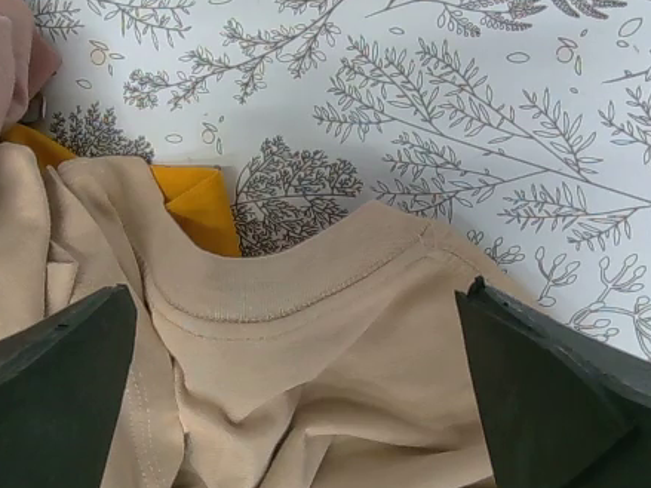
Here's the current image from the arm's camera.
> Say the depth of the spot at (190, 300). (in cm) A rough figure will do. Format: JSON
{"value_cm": 20}
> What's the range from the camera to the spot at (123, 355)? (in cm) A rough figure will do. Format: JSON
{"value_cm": 14}
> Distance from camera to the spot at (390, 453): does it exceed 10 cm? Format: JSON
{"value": true}
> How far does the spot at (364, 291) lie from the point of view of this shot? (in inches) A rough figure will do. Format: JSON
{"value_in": 8}
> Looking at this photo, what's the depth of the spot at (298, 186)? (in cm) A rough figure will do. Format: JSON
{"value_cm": 24}
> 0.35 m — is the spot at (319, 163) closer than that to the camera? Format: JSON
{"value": true}
